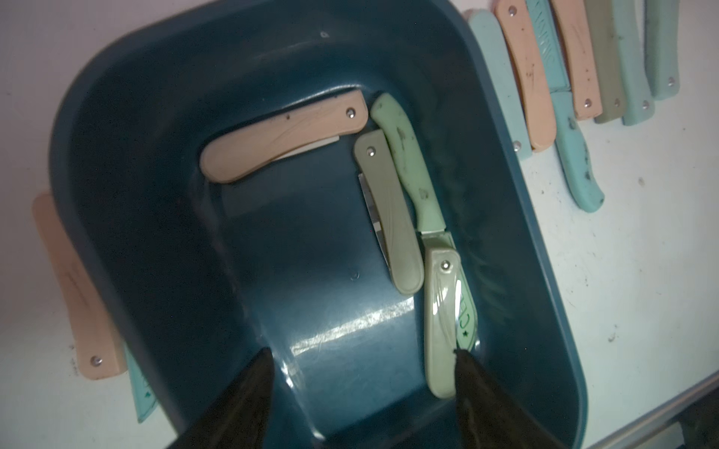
The surface at <276, 96> lies at roughly 142 millimetres from the camera.
From the viewpoint of this photo, the surface at <544, 162> is 183 millimetres away.
The surface at <338, 318> is at a depth of 161 millimetres.
The depth of the surface at <97, 224> is 87 millimetres.
The surface at <562, 164> lies at a distance from the surface at <544, 162> of about 13 millimetres.
The 3D distance between the surface at <276, 96> and the surface at <159, 136> comes to 60 millimetres.
